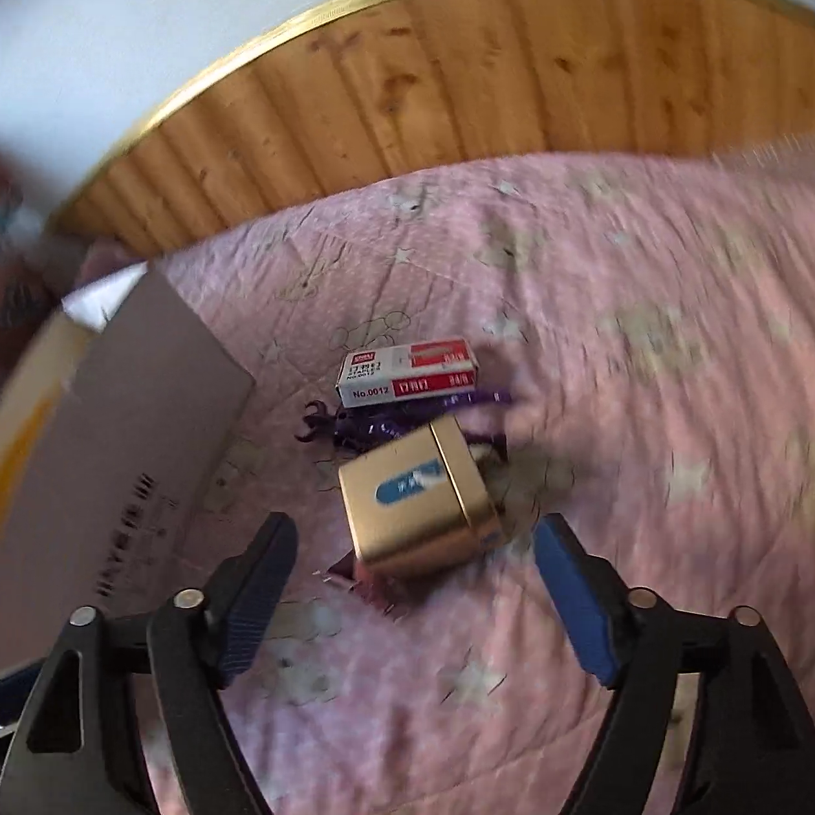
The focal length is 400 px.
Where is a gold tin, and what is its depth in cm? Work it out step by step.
Location: (420, 510)
Edge pixels: (351, 532), (480, 477)
Span in the image = sqrt((480 - 351)^2 + (532 - 477)^2) = 140 px
True span: about 5.0 cm
Distance from the camera = focal length * true span / span in the image = 400 * 5.0 / 140 = 14.3 cm
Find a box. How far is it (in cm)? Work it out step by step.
Location: (423, 369)
Edge pixels: (338, 381), (476, 363)
Span in the image = sqrt((476 - 338)^2 + (381 - 363)^2) = 139 px
True span: about 7.0 cm
Distance from the camera = focal length * true span / span in the image = 400 * 7.0 / 139 = 20.1 cm
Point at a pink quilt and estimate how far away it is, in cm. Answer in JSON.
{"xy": [704, 340], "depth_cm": 17.7}
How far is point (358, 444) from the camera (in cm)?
20.9
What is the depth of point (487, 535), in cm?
13.8
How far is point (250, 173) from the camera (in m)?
0.421
